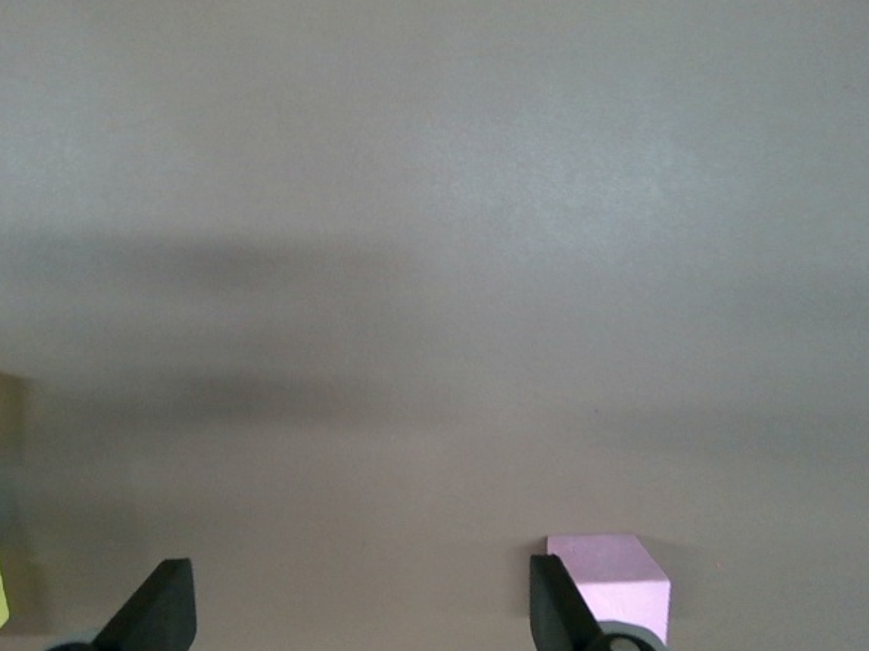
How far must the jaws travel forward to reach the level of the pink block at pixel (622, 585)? 0.183 m.
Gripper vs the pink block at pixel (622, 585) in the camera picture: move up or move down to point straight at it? Down.
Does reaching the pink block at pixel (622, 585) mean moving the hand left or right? Right.
